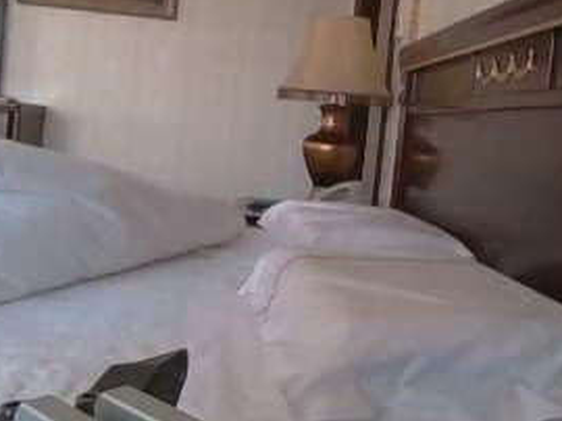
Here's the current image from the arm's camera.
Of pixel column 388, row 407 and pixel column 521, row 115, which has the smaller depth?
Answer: pixel column 388, row 407
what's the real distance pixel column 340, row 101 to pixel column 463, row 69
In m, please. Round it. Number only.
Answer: 1.0
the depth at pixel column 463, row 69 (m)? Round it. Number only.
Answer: 1.9
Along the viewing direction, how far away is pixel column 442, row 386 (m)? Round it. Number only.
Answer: 0.9
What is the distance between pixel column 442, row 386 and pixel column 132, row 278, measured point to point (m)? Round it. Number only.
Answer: 0.8
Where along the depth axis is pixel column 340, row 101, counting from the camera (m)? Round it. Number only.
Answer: 3.0
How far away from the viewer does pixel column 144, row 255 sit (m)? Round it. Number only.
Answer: 1.6
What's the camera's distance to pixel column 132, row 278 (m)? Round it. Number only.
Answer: 1.6
